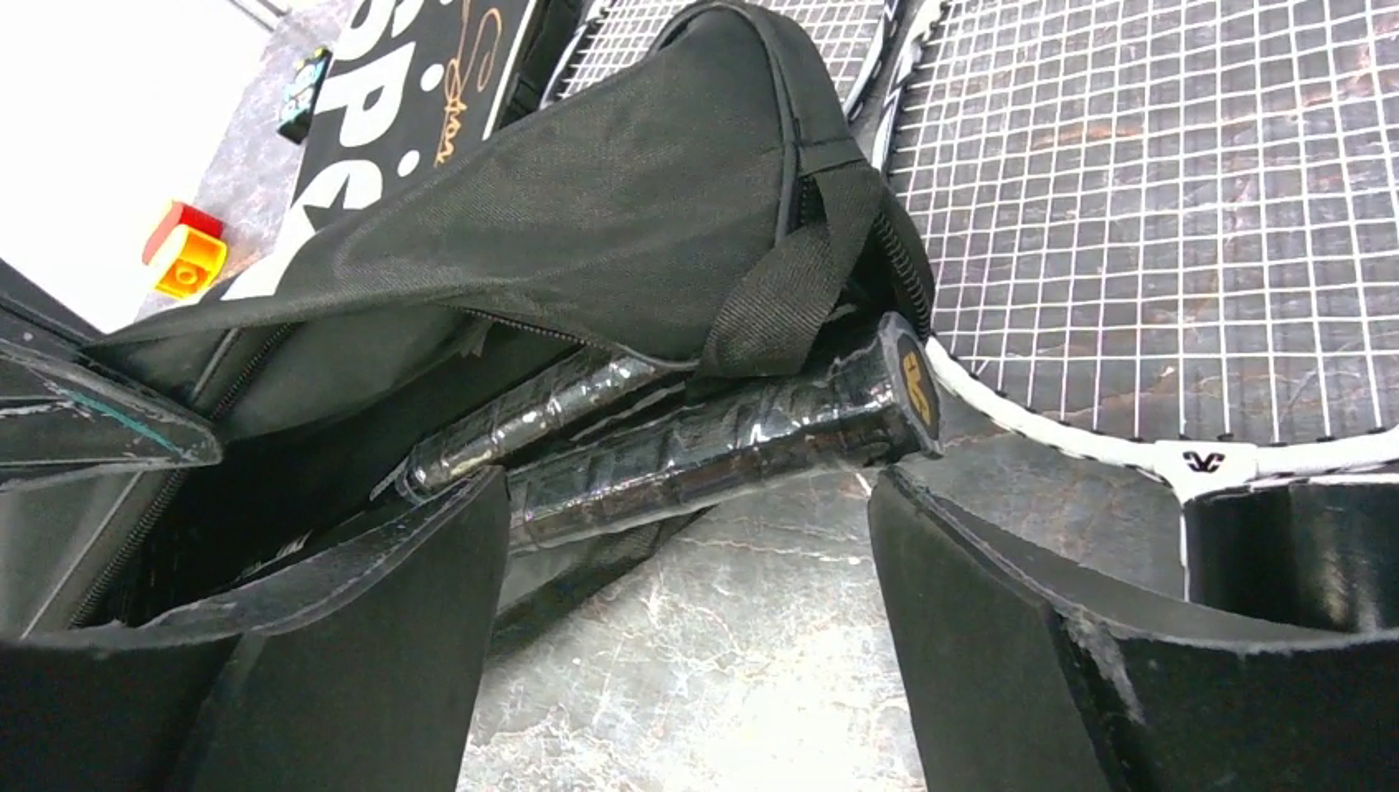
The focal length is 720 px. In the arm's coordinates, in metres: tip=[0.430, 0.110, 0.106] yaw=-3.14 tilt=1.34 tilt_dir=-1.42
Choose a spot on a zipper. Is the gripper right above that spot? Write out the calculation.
Zipper: pixel (99, 589)
Spot straight below the gripper: (709, 488)
Error right in the picture ≈ -0.206 m
Error up in the picture ≈ -0.012 m
Picture right, in the arm's axes = (cos(yaw), sin(yaw)) = (cos(-3.14), sin(-3.14)) = (-1.000, -0.002)
Picture up, in the arm's axes = (-sin(yaw), cos(yaw)) = (0.002, -1.000)
Move = error right × picture right + error up × picture up = -0.206 × (-1.000, -0.002) + (-0.012) × (0.002, -1.000) = (0.206, 0.012) m
New position = tip + move = (0.430, 0.110) + (0.206, 0.012) = (0.636, 0.122) m
Distance to move = √(0.206² + 0.012²) = 0.206 m
Lined up (within 0.02 m)? 0.206 ≥ 0.02, so no
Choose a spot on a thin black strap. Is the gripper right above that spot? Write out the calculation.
Thin black strap: pixel (779, 304)
Spot straight below the gripper: (709, 488)
Error right in the picture ≈ 0.028 m
Error up in the picture ≈ 0.027 m
Picture right, in the arm's axes = (cos(yaw), sin(yaw)) = (cos(-3.14), sin(-3.14)) = (-1.000, -0.002)
Picture up, in the arm's axes = (-sin(yaw), cos(yaw)) = (0.002, -1.000)
Move = error right × picture right + error up × picture up = 0.028 × (-1.000, -0.002) + 0.027 × (0.002, -1.000) = (-0.028, -0.027) m
New position = tip + move = (0.430, 0.110) + (-0.028, -0.027) = (0.402, 0.083) m
Distance to move = √((-0.028)² + (-0.027)²) = 0.039 m
Lined up (within 0.02 m)? 0.039 ≥ 0.02, so no
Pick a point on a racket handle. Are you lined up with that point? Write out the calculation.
Racket handle: pixel (589, 380)
Spot straight below the gripper: (709, 488)
Error right in the picture ≈ -0.028 m
Error up in the picture ≈ 0.029 m
Picture right, in the arm's axes = (cos(yaw), sin(yaw)) = (cos(-3.14), sin(-3.14)) = (-1.000, -0.002)
Picture up, in the arm's axes = (-sin(yaw), cos(yaw)) = (0.002, -1.000)
Move = error right × picture right + error up × picture up = -0.028 × (-1.000, -0.002) + 0.029 × (0.002, -1.000) = (0.028, -0.029) m
New position = tip + move = (0.430, 0.110) + (0.028, -0.029) = (0.458, 0.081) m
Distance to move = √(0.028² + (-0.029)²) = 0.040 m
Lined up (within 0.02 m)? 0.040 ≥ 0.02, so no
